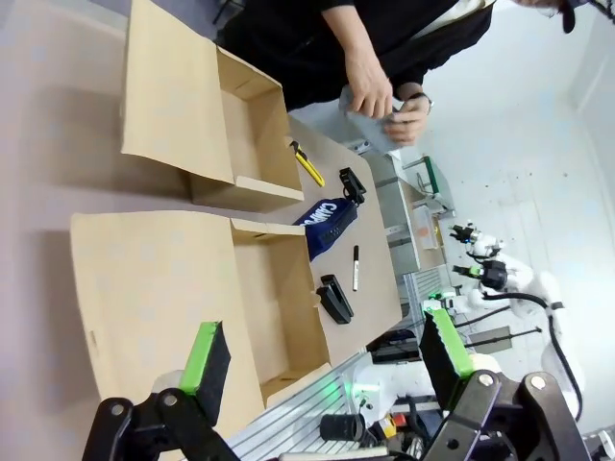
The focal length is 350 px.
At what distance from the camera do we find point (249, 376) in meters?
0.381

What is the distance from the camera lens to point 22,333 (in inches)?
9.62

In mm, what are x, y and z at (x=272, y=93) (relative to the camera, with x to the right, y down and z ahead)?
(-68, -277, 640)

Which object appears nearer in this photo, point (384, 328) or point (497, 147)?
point (384, 328)

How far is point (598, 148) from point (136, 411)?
3843 millimetres

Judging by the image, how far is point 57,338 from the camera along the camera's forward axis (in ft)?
0.906

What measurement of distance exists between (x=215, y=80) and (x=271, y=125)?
19.1cm

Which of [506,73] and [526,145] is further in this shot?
[526,145]

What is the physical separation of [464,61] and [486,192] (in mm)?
1346

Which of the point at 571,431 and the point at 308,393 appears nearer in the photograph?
the point at 571,431

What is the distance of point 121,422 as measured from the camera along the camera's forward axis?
0.077 metres

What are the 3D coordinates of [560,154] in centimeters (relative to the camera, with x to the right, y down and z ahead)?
(251.4, -80.9, 274.7)

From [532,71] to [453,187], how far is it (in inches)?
57.59

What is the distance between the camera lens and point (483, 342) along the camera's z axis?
87.72 inches

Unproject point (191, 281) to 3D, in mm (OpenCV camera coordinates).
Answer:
(-121, 48, 349)

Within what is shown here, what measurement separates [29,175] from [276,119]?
0.454 meters

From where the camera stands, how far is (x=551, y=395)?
0.078 meters

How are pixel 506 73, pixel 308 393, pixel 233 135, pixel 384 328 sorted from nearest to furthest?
pixel 233 135, pixel 308 393, pixel 384 328, pixel 506 73

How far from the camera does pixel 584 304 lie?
8.116 feet

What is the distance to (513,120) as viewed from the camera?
3038 mm

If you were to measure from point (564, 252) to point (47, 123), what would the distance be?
3615mm

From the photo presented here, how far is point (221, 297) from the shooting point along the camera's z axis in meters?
0.380

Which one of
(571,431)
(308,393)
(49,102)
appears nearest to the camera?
(571,431)
